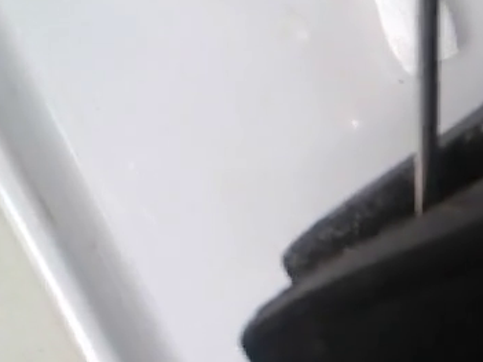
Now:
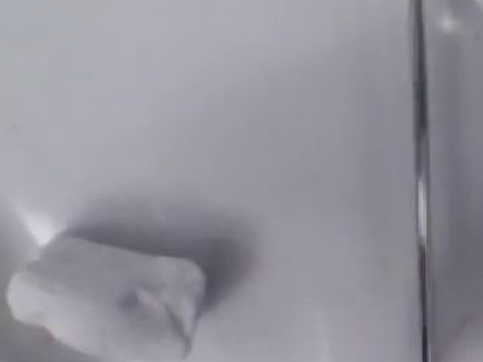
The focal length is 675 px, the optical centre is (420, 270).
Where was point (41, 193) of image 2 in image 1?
[103, 149]
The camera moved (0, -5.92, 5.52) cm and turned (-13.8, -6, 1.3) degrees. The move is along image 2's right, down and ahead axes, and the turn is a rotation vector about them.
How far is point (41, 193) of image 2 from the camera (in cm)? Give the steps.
Match in image 1: (103, 149)
Lens distortion: too large to triangulate
Estimated depth ≈ 11.8 cm
